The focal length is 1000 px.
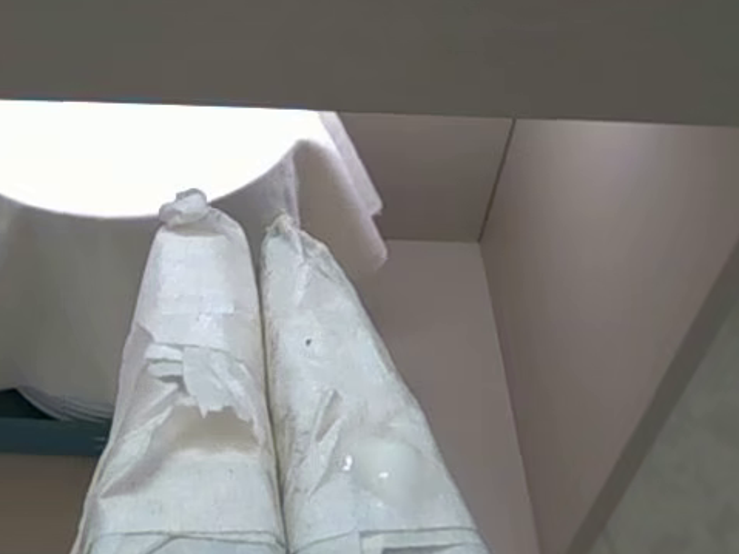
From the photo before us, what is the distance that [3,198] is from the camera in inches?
22.36

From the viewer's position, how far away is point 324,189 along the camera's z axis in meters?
0.673

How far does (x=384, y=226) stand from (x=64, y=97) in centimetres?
57.3

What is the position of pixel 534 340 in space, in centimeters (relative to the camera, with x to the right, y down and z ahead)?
(11.9, 4.8, 79.1)

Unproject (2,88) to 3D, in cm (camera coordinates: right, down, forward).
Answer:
(-15.4, -8.0, 40.1)

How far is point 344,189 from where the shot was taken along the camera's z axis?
688 millimetres

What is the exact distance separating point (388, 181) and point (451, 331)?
14.9 centimetres

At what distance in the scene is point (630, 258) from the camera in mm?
620

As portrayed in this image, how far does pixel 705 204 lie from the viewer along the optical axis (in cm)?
53.6

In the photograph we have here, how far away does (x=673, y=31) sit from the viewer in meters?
0.417

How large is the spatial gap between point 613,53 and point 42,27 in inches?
8.84

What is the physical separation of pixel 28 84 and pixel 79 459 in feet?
1.344

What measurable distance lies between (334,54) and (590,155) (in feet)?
1.071

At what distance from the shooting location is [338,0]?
387 millimetres

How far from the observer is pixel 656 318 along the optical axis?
58.4cm

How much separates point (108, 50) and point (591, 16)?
0.186 m

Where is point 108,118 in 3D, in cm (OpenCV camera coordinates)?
(-16.5, -10.1, 61.8)

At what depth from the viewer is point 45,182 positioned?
1.894 feet
